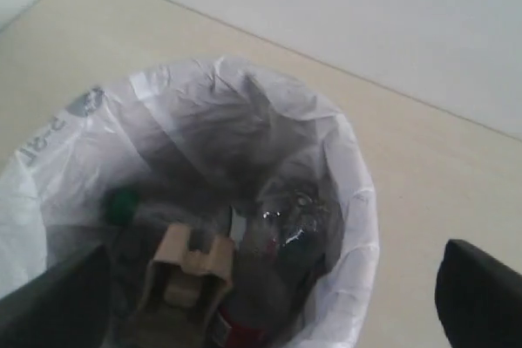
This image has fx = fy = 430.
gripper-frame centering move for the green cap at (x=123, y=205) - left by 13.3 cm / down by 10.1 cm
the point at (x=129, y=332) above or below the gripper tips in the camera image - below
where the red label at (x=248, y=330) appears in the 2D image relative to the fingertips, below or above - below
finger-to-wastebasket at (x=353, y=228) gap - 12.9 cm
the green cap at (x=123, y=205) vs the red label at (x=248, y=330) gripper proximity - the red label
